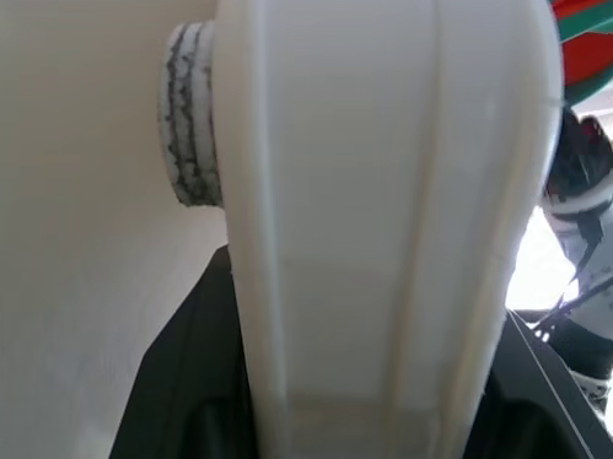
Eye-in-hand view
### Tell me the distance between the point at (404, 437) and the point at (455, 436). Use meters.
Roughly 0.006m in a straight line.

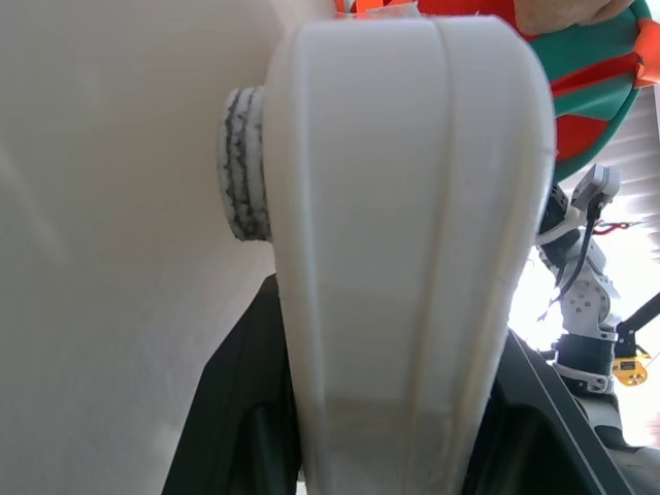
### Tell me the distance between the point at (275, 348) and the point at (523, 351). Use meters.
Roughly 0.040m in a straight line.

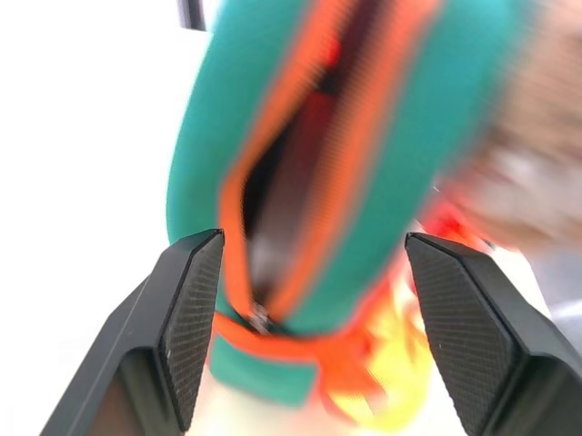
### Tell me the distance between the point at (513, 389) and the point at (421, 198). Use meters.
Roughly 0.048m in a straight line.

